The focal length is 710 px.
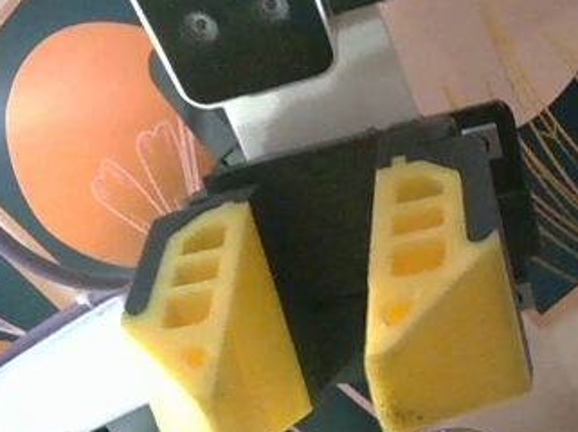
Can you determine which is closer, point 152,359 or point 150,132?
point 152,359

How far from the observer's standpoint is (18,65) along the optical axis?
77.7cm

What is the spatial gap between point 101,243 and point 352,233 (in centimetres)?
65.5

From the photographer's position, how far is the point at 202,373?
13.2 cm

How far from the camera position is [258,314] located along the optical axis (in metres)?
0.161

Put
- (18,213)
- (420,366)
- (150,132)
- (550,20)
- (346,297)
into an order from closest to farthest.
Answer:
1. (420,366)
2. (346,297)
3. (550,20)
4. (150,132)
5. (18,213)

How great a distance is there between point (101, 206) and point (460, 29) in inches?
16.64

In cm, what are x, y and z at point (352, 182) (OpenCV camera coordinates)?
(1.7, -0.9, 18.9)

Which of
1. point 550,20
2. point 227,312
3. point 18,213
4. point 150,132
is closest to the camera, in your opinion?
point 227,312

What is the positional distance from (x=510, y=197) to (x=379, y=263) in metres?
0.068

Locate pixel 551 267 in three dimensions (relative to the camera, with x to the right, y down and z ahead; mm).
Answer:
(275, 54, 717)

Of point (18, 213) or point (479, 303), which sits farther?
point (18, 213)

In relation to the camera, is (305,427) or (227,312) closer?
(227,312)

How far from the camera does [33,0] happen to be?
2.483ft

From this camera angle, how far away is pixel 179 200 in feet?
2.560

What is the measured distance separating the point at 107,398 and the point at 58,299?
1.619ft

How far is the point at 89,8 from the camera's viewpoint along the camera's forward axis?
74.9cm

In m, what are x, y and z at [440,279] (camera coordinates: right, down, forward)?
(0.028, 0.012, 0.127)

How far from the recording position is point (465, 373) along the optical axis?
12.7 cm

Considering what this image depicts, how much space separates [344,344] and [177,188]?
0.596 meters

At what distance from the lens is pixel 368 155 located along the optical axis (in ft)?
0.609

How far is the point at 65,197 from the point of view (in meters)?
0.804

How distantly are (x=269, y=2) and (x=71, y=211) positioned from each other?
2.206ft
